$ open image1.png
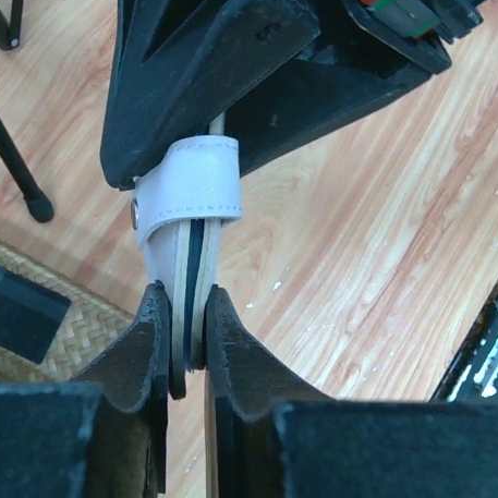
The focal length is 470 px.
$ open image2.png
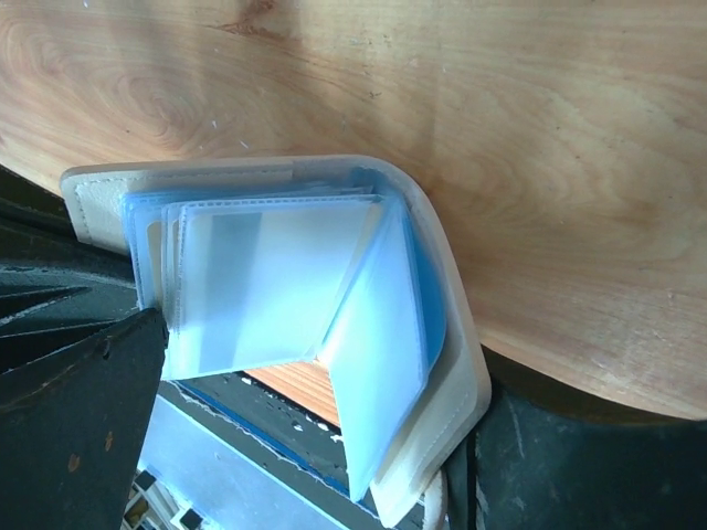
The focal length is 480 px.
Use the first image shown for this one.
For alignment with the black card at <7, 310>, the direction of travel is left.
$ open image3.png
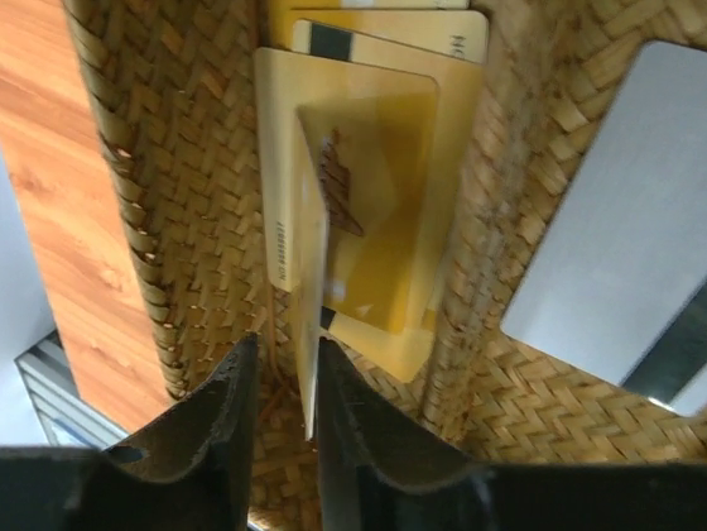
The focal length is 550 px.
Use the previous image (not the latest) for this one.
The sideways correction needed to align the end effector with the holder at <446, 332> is 36 millimeters right.
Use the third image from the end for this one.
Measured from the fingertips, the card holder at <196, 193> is 41 millimeters away.
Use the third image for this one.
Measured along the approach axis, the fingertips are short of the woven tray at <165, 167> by 32 millimeters.
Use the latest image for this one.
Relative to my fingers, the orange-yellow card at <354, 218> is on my right.
